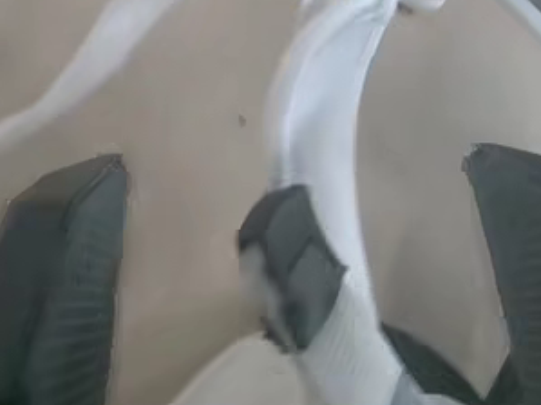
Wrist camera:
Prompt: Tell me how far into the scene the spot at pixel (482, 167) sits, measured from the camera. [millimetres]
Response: 100 mm

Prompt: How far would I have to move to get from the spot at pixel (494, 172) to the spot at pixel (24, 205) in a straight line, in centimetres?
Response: 6 cm

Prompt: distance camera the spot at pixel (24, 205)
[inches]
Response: 3 in

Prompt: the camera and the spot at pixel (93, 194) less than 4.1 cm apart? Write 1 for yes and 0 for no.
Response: 0

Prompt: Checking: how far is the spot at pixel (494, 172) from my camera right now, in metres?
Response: 0.10 m

